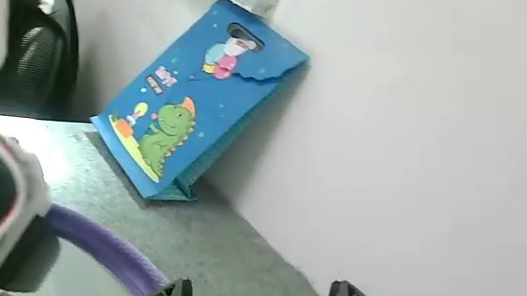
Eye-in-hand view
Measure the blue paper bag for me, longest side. ~253 mm
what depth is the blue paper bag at ~529 mm
